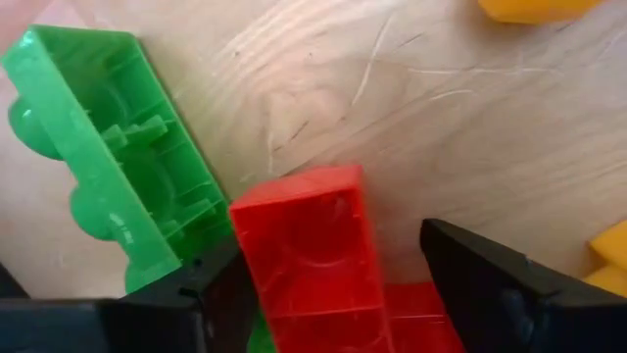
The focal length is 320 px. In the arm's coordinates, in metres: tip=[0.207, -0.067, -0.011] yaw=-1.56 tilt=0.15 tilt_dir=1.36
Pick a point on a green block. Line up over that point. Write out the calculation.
Green block: at (94, 118)
Spot straight below the gripper: (345, 235)
Error right in the image ≈ -0.073 m
Error up in the image ≈ 0.042 m
Image right, in the arm's axes = (cos(yaw), sin(yaw)) = (cos(-1.56), sin(-1.56)) = (0.011, -1.000)
Image up, in the arm's axes = (-sin(yaw), cos(yaw)) = (1.000, 0.011)
Move = error right * image right + error up * image up = -0.073 * (0.011, -1.000) + 0.042 * (1.000, 0.011) = (0.041, 0.073) m
Goal = tip + move = (0.207, -0.067) + (0.041, 0.073) = (0.248, 0.006) m
Distance to move = sqrt(0.041^2 + 0.073^2) = 0.084 m
Lined up before the move (within 0.02 m)? 0.084 >= 0.02, so no
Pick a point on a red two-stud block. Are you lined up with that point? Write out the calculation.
Red two-stud block: at (299, 219)
Spot straight below the gripper: (345, 235)
Error right in the image ≈ -0.010 m
Error up in the image ≈ 0.018 m
Image right, in the arm's axes = (cos(yaw), sin(yaw)) = (cos(-1.56), sin(-1.56)) = (0.011, -1.000)
Image up, in the arm's axes = (-sin(yaw), cos(yaw)) = (1.000, 0.011)
Move = error right * image right + error up * image up = -0.010 * (0.011, -1.000) + 0.018 * (1.000, 0.011) = (0.018, 0.010) m
Goal = tip + move = (0.207, -0.067) + (0.018, 0.010) = (0.225, -0.057) m
Distance to move = sqrt(0.018^2 + 0.010^2) = 0.021 m
Lined up (within 0.02 m)? 0.021 >= 0.02, so no
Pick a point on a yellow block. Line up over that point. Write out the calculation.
Yellow block: at (514, 14)
Spot straight below the gripper: (345, 235)
Error right in the image ≈ 0.038 m
Error up in the image ≈ 0.066 m
Image right, in the arm's axes = (cos(yaw), sin(yaw)) = (cos(-1.56), sin(-1.56)) = (0.011, -1.000)
Image up, in the arm's axes = (-sin(yaw), cos(yaw)) = (1.000, 0.011)
Move = error right * image right + error up * image up = 0.038 * (0.011, -1.000) + 0.066 * (1.000, 0.011) = (0.066, -0.037) m
Goal = tip + move = (0.207, -0.067) + (0.066, -0.037) = (0.273, -0.104) m
Distance to move = sqrt(0.066^2 + (-0.037)^2) = 0.076 m
Lined up before the move (within 0.02 m)? 0.076 >= 0.02, so no
